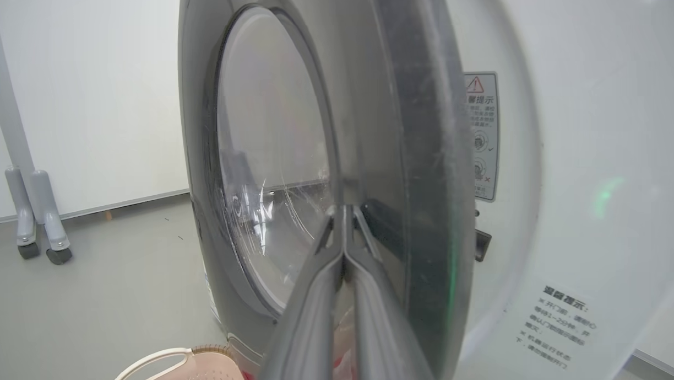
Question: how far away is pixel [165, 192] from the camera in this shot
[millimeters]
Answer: 1033

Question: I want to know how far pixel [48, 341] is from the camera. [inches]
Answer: 20.0

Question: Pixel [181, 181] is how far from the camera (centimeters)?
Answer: 107.0

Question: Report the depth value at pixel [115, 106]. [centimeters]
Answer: 83.3

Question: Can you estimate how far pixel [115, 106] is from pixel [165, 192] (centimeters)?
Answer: 34.4

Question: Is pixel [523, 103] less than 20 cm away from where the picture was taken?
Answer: Yes.

